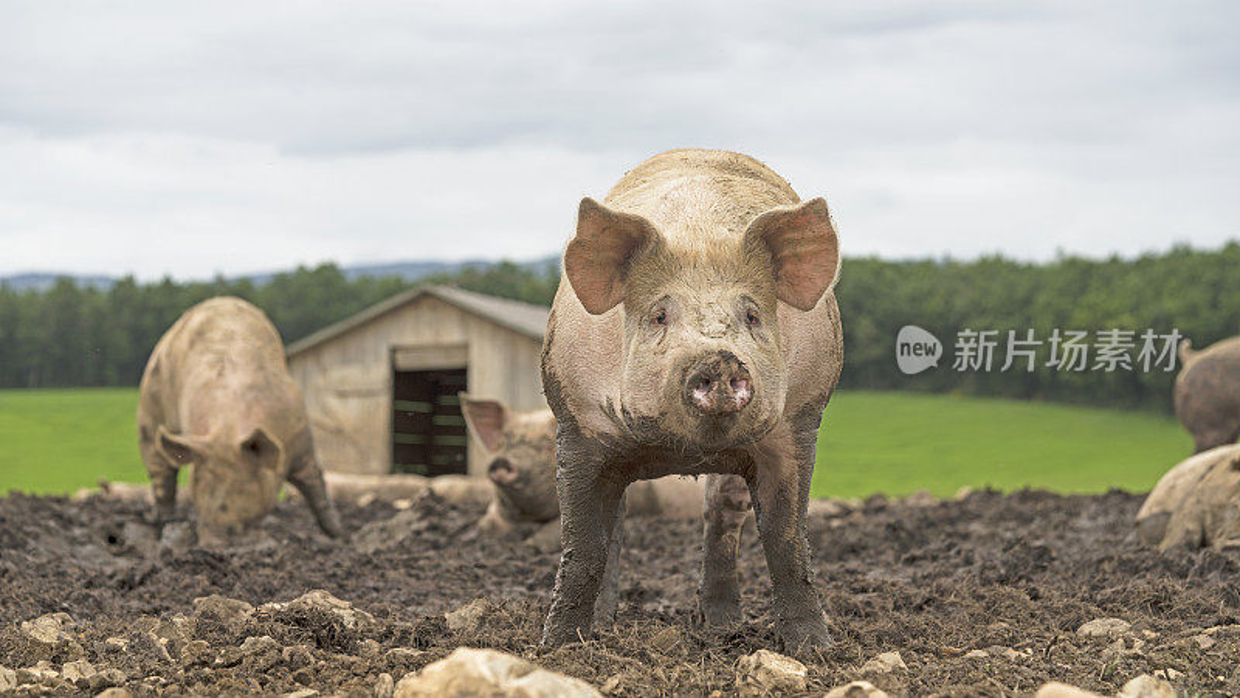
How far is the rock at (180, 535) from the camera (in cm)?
890.6
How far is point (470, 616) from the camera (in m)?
5.49
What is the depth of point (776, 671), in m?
4.14
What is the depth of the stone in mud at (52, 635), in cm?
503.1
